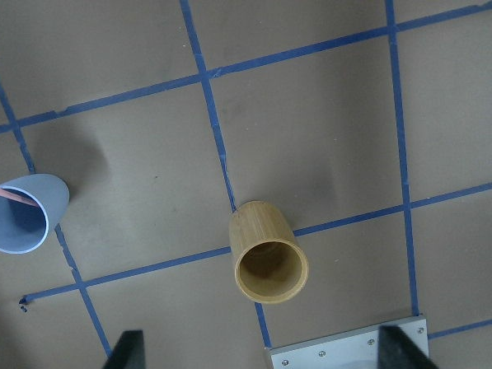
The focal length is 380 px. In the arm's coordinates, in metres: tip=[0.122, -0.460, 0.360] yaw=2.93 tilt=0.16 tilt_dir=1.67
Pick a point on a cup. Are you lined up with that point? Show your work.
Cup: at (15, 226)
Going straight down, the gripper lands at: (225, 170)
Offset right in the picture ~ -0.254 m
Offset up in the picture ~ -0.050 m
Picture right, in the arm's axes = (cos(yaw), sin(yaw)) = (cos(2.93), sin(2.93)) = (-0.978, 0.210)
Picture up, in the arm's axes = (-sin(yaw), cos(yaw)) = (-0.210, -0.978)
Move = offset right * picture right + offset up * picture up = -0.254 * (-0.978, 0.210) + (-0.050) * (-0.210, -0.978) = (0.259, -0.004) m
Goal = tip + move = (0.122, -0.460) + (0.259, -0.004) = (0.381, -0.464) m
Distance to move = sqrt(0.259**2 + (-0.004)**2) = 0.259 m
Lined up (within 0.02 m)? 0.259 >= 0.02, so no
